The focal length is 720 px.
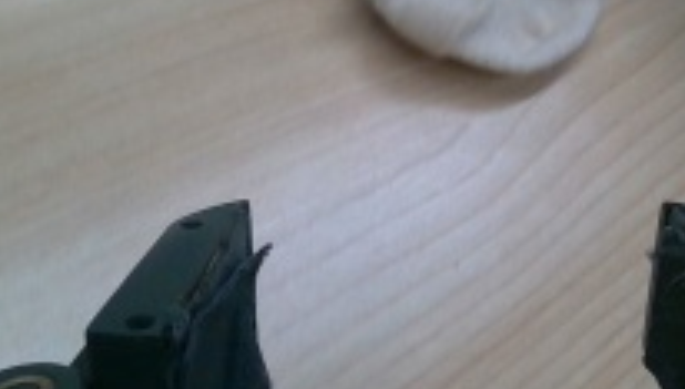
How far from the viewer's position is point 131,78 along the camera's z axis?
17.9 centimetres

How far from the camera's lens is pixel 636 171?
7.96 inches

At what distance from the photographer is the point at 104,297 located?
0.154 metres

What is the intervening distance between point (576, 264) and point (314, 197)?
0.070m

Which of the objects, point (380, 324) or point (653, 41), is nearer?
point (380, 324)

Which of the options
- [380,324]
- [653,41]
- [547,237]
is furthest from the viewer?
[653,41]

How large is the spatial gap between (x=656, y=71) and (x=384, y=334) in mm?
127

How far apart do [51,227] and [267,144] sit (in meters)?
0.053

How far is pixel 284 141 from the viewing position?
0.594 ft

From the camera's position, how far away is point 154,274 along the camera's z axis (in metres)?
0.084

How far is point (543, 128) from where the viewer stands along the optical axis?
201 mm

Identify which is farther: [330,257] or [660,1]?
[660,1]

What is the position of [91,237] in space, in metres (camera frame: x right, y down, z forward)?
(-0.054, 0.010, 0.159)

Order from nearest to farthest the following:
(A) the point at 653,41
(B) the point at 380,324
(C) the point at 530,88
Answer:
1. (B) the point at 380,324
2. (C) the point at 530,88
3. (A) the point at 653,41

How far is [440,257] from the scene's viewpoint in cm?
17.6

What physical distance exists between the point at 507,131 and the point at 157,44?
0.308 ft

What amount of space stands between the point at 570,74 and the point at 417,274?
84mm

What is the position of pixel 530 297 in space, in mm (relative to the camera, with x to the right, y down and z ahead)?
(47, 26, 176)

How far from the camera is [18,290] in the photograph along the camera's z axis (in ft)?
0.496

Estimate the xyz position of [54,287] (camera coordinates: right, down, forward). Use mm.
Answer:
(-60, 20, 153)

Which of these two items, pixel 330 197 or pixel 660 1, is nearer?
pixel 330 197

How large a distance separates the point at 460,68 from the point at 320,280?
7.7cm

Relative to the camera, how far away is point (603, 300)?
0.593 feet
